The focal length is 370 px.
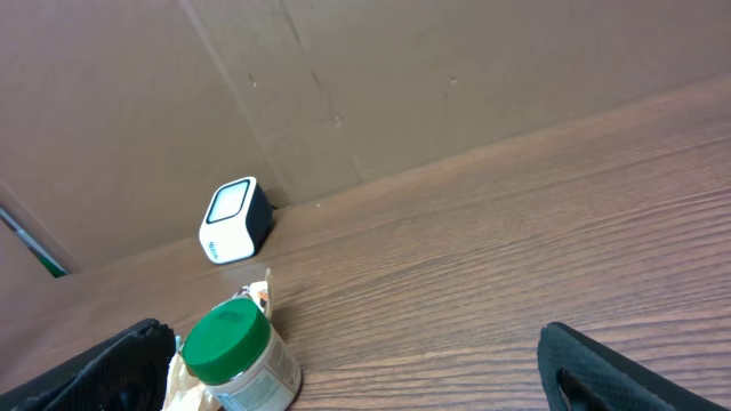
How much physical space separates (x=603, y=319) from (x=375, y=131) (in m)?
0.426

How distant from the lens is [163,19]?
0.566 meters

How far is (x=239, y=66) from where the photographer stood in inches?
23.13

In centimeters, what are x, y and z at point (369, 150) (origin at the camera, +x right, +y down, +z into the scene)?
(1.2, -9.1, 62.7)

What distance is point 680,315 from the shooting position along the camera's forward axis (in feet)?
0.810

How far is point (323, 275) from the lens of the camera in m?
0.454

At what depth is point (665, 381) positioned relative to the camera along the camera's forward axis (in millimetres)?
65

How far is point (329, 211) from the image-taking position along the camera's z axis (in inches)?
24.05

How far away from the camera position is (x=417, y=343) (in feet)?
1.027

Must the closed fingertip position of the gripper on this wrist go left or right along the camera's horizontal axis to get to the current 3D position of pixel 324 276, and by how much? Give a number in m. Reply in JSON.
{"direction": "left", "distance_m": 0.045}

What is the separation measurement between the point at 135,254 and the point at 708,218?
3.117 ft

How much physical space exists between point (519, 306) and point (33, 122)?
0.883m

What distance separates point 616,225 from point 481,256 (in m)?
0.123

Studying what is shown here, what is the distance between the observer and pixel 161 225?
780mm

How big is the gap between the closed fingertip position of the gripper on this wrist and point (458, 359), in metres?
0.221

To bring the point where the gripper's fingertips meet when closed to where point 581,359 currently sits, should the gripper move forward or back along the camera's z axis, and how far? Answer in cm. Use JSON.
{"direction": "back", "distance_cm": 1.7}

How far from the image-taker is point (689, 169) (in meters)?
0.364

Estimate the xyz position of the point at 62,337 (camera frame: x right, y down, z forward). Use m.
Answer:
(-0.489, 0.218, 0.598)

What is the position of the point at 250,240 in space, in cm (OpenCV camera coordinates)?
(-16.9, 5.5, 56.1)

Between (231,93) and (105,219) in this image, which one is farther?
(105,219)

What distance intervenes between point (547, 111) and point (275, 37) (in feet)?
1.390

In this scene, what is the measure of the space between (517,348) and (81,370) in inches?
10.87

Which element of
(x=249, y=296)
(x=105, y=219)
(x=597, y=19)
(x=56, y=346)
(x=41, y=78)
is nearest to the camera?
(x=249, y=296)

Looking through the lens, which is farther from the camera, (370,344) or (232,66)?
(232,66)

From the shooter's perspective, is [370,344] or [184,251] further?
[184,251]

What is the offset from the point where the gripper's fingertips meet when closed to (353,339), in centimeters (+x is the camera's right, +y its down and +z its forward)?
(-0.8, 9.2, 25.0)

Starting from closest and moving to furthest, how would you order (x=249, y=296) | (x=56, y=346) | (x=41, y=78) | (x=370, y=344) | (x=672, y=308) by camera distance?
(x=672, y=308), (x=370, y=344), (x=249, y=296), (x=56, y=346), (x=41, y=78)
